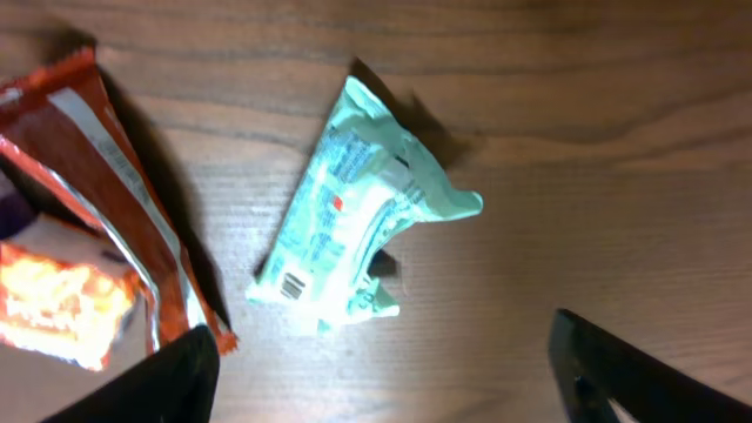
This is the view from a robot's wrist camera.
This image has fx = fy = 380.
How far are the gripper fingertips from the green packet? 3.0 in
Relative to the gripper's current aim, how far over and up or down is the long orange-red wrapper at (x=64, y=140)? Left by 4.8 in, up by 1.4 in
